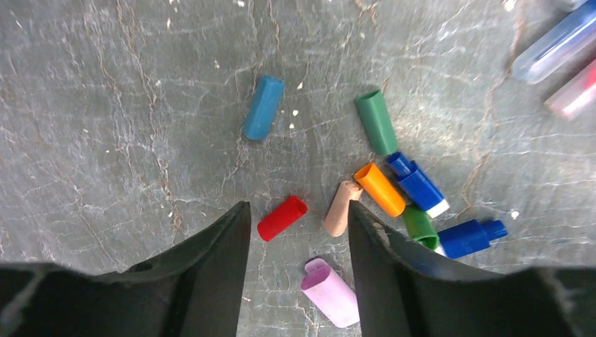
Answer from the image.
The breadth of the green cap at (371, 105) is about 0.5 inches.
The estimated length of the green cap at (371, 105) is 1.2 inches.
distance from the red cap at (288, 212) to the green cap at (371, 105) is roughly 2.8 inches
